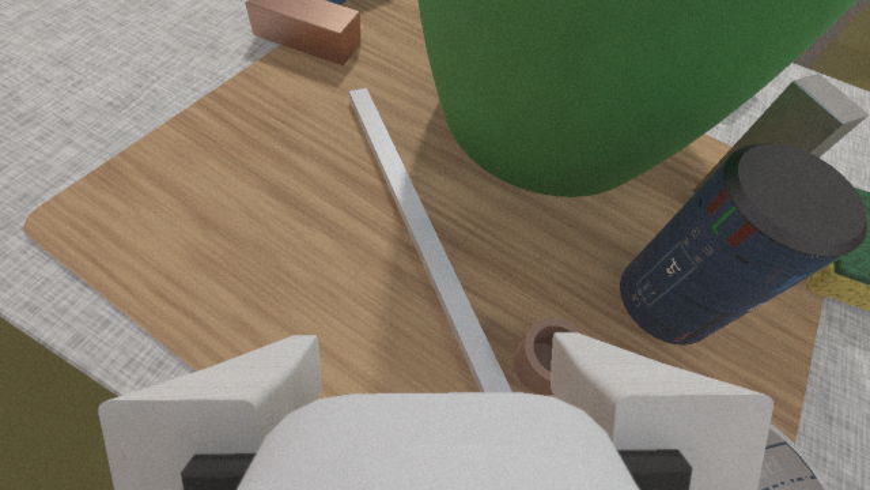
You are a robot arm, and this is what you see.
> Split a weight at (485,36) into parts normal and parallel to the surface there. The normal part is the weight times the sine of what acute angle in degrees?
8
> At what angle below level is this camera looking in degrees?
58
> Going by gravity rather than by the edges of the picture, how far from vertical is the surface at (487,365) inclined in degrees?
90
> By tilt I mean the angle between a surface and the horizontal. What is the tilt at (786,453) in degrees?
85
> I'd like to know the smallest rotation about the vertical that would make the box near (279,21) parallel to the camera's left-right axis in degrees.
21
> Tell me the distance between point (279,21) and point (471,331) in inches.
12.3
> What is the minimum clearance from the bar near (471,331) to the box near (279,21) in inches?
1.7
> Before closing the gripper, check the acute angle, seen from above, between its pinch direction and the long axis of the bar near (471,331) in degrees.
68
